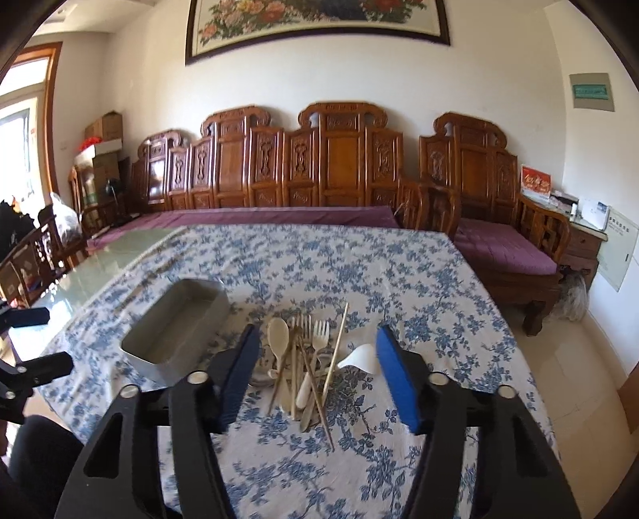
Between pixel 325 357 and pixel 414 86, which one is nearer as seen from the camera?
pixel 325 357

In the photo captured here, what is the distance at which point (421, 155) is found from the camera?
1.24 m

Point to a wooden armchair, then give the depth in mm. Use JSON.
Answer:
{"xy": [499, 239], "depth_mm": 956}

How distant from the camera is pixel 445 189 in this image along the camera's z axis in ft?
2.76

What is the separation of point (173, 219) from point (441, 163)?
5.620ft

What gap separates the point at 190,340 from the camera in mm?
313

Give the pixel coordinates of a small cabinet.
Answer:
(583,239)

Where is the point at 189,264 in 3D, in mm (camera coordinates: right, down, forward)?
(-350, -13, 603)

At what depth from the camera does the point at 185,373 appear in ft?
0.96

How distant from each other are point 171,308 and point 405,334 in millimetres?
434

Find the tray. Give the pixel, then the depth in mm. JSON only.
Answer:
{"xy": [179, 333], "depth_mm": 383}

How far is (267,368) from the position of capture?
12.99 inches

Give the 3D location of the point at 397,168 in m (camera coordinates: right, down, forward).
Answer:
(0.456, -0.581, 1.283)

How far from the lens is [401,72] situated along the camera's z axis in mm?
1069

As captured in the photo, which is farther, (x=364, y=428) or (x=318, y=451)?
(x=364, y=428)

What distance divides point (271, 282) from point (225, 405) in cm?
45.9

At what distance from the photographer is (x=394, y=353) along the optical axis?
0.10 m

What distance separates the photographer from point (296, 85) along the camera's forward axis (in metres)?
1.21

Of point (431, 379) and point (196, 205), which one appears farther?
point (196, 205)

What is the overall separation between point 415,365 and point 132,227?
6.066 ft

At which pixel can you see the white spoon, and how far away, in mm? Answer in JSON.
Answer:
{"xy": [359, 357], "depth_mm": 313}
